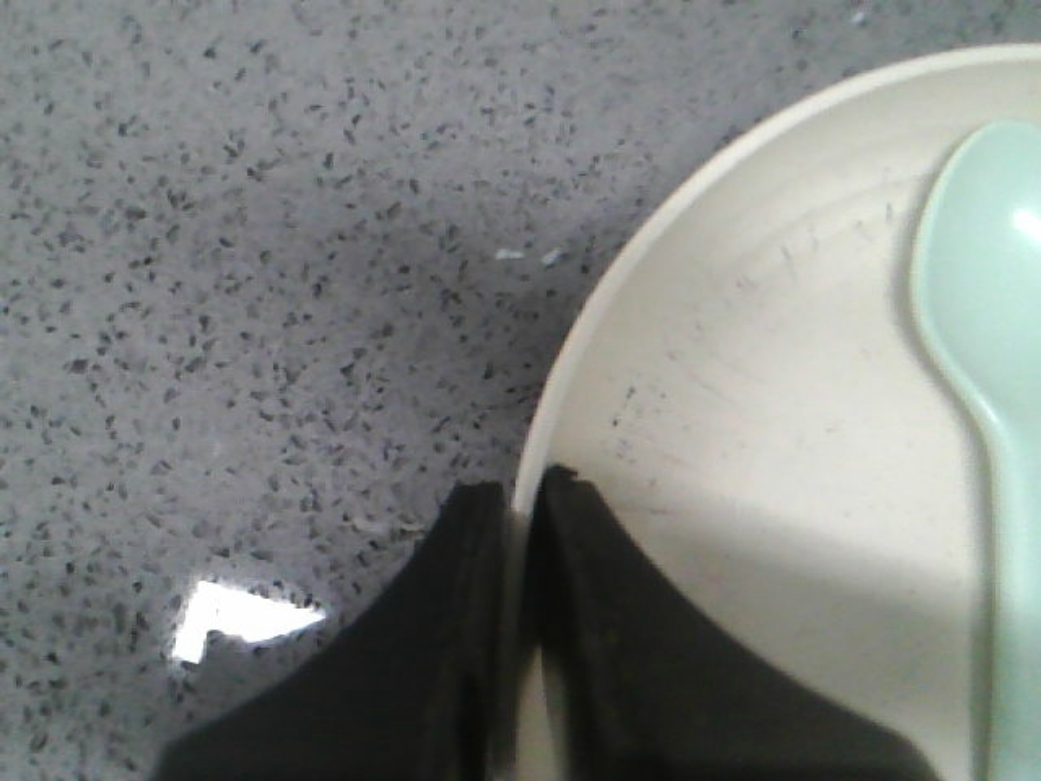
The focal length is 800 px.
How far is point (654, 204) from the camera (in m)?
0.157
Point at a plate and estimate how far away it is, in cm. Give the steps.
Pixel: (745, 394)
Edges: (551, 371), (962, 410)
Apparent span = sqrt((962 - 551)^2 + (410 - 371)^2) = 413 px
Physical span: about 7.7 cm
Distance = focal length * physical span / apparent span = 800 * 7.7 / 413 = 14.9 cm
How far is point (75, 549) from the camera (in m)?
0.141
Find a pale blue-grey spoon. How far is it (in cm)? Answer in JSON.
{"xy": [978, 244], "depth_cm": 14.9}
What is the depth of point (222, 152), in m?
0.156
